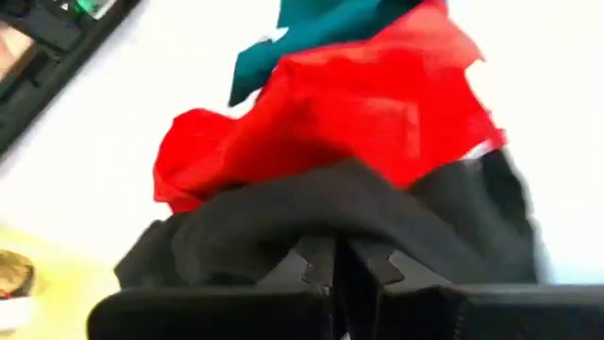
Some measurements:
how far behind the black cloth at (311, 222), depth-wise, is the spot at pixel (166, 20)? Give it in centimetres. Leave out the unit.
=> 23.5
Please give distance of the spot at pixel (381, 232) from the black cloth at (311, 222). Give it in centimetres. Leave out the unit.
=> 1.9
Is the spot at pixel (365, 222) nearer the camera than the spot at pixel (578, 122), or is it the reverse?
=> spot at pixel (365, 222)
Please tell me the depth of the spot at pixel (568, 150) as seen from the camera. Give it in centimetres. Leave out the unit.
=> 18.6
distance camera the spot at pixel (369, 322)
Give it in centimetres. Leave out the unit.
=> 6.5
What's the depth to the spot at pixel (20, 85)? Give it in centimetres. Leave out the unit.
=> 35.8
How far is the spot at pixel (381, 232) from where the picture was taken? Give it in centimetres. Leave out the unit.
=> 8.3
